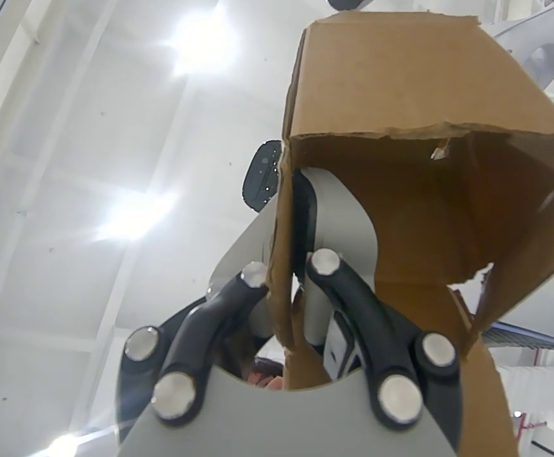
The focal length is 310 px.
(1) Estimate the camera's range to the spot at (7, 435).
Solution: The z-distance from the camera to the spot at (7, 435) is 408 cm.
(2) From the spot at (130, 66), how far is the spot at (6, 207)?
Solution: From the spot at (130, 66) to the spot at (6, 207) it is 229 cm.
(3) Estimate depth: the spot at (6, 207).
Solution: The z-distance from the camera to the spot at (6, 207) is 364 cm.
